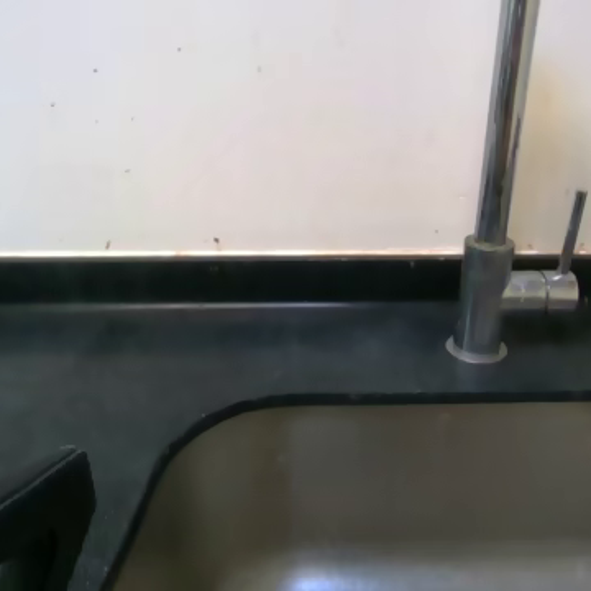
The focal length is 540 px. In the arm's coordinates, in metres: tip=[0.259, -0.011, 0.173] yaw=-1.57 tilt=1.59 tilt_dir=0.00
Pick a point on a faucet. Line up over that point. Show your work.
Faucet: pixel (498, 289)
Going straight down, the gripper lands: below the image
Offset right in the image ~ 0.099 m
Offset up in the image ~ 0.291 m
Image right, in the arm's axes = (cos(yaw), sin(yaw)) = (cos(-1.57), sin(-1.57)) = (0.001, -1.000)
Image up, in the arm's axes = (-sin(yaw), cos(yaw)) = (1.000, 0.001)
Move = offset right * image right + offset up * image up = 0.099 * (0.001, -1.000) + 0.291 * (1.000, 0.001) = (0.291, -0.099) m
Target = tip + move = (0.259, -0.011) + (0.291, -0.099) = (0.550, -0.110) m
Length of the move = sqrt(0.291**2 + (-0.099)**2) = 0.307 m
Lined up to begin with (within 0.02 m)? 0.307 >= 0.02, so no
